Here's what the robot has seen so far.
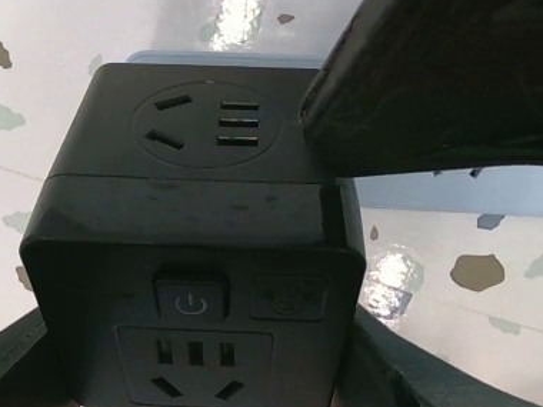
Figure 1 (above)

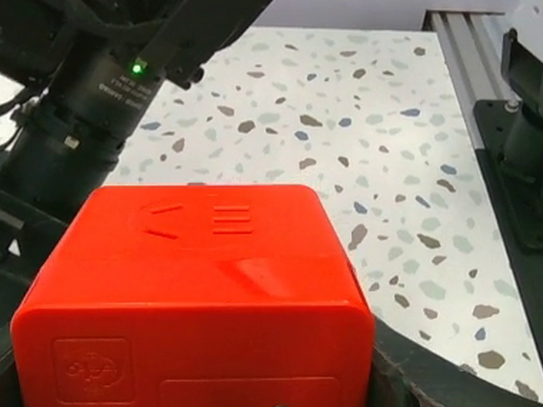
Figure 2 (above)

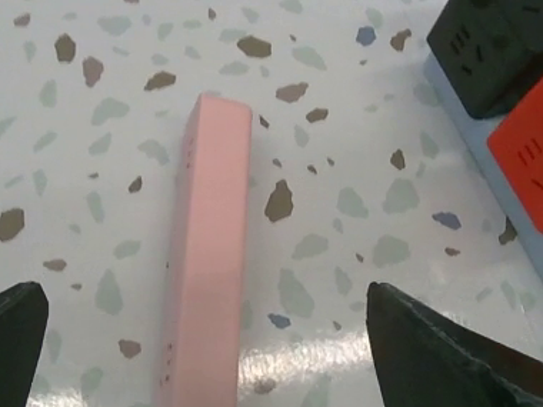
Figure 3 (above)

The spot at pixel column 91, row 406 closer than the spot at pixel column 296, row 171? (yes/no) yes
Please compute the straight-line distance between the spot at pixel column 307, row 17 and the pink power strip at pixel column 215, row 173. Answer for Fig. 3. approximately 15.0 cm
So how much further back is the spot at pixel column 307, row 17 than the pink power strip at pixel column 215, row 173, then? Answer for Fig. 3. approximately 9.8 cm
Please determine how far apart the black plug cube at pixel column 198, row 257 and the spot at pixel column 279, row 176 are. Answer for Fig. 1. approximately 2.2 cm
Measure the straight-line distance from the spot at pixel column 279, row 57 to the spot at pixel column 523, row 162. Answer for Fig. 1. approximately 12.4 cm
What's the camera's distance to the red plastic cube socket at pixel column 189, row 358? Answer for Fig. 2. approximately 8.9 cm
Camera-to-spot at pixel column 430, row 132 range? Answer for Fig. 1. approximately 7.2 cm
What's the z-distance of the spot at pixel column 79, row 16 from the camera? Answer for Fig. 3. approximately 33.2 cm
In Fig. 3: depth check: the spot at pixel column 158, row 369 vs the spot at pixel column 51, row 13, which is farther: the spot at pixel column 51, row 13
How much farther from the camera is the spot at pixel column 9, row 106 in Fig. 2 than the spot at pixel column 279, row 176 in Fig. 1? 19.4 cm
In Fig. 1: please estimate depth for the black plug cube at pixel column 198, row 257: approximately 9.1 cm
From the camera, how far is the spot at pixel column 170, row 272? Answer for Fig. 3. approximately 26.6 cm
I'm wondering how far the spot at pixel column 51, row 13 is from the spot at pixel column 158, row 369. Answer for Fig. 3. approximately 22.3 cm
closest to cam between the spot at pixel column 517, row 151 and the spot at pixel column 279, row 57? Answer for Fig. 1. the spot at pixel column 517, row 151
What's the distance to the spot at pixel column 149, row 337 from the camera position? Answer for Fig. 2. approximately 8.7 cm
